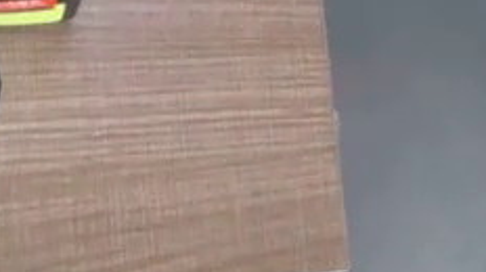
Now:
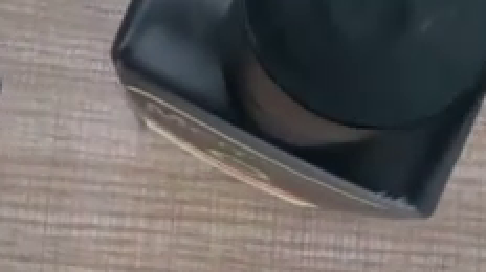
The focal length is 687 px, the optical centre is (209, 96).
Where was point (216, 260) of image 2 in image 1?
out of view
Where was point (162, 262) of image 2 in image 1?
out of view
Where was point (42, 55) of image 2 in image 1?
out of view
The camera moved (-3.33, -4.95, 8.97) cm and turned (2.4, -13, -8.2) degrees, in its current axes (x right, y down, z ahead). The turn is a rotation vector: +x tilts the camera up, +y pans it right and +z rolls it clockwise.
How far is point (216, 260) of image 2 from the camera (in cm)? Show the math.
Match in image 1: out of view, so can't triangulate
Depth ≈ 20.8 cm
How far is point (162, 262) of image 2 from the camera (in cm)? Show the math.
Match in image 1: out of view, so can't triangulate
Depth ≈ 20.7 cm
